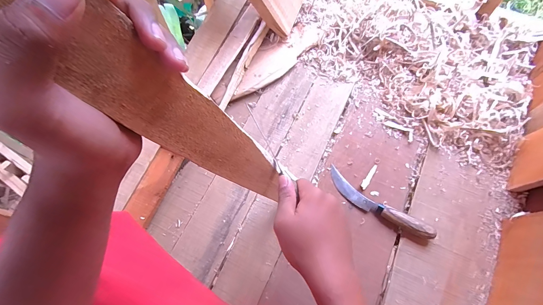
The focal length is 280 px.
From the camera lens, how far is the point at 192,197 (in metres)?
0.534

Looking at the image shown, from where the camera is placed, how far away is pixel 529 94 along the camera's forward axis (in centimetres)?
54.8

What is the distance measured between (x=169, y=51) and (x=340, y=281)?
0.257 meters

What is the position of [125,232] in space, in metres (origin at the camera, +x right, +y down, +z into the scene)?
(-0.191, 0.105, 0.360)

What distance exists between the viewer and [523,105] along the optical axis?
55.9 cm

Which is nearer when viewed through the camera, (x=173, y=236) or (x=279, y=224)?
(x=279, y=224)

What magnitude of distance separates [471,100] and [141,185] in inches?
25.86

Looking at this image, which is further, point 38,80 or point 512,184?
point 512,184

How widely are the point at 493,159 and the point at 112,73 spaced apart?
2.103ft

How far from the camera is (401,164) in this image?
0.543m

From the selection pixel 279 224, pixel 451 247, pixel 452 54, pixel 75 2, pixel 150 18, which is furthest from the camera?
pixel 452 54

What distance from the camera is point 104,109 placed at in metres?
0.161

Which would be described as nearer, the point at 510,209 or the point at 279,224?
the point at 279,224

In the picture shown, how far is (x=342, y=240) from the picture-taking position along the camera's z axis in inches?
11.99

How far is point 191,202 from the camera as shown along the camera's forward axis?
1.738 feet

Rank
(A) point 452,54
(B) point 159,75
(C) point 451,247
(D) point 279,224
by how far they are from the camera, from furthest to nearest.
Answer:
1. (A) point 452,54
2. (C) point 451,247
3. (D) point 279,224
4. (B) point 159,75

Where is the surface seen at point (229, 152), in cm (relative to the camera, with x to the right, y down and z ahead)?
(-4.1, 0.0, 27.0)

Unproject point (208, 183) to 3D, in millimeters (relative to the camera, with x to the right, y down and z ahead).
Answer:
(-125, 61, 542)

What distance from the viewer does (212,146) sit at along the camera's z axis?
0.246m

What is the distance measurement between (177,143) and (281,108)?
0.407 meters

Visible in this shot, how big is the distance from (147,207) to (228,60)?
1.093 feet

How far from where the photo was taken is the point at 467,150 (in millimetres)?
536

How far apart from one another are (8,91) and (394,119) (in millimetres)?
589
